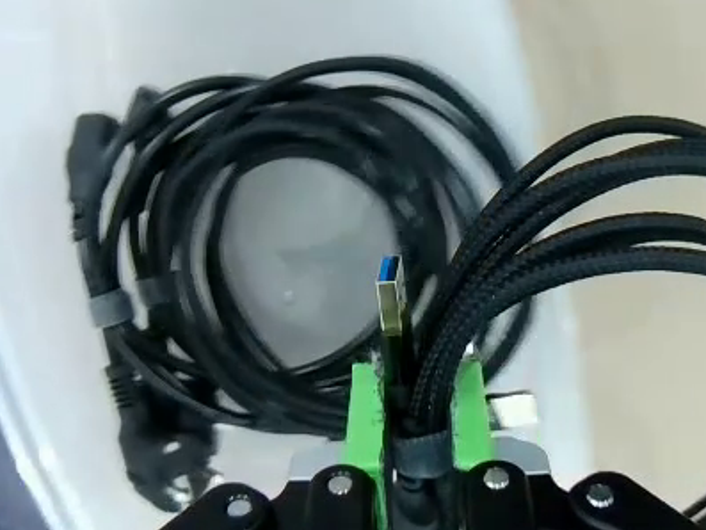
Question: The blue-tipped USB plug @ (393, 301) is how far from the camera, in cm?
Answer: 14.6 cm

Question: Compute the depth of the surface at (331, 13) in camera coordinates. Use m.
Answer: 0.289 m

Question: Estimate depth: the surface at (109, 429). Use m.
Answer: 0.312 m

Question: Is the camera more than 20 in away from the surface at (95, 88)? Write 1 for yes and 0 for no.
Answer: 0

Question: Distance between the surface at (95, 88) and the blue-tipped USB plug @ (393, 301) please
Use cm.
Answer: 22.5 cm

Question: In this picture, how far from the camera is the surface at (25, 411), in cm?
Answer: 22.2 cm

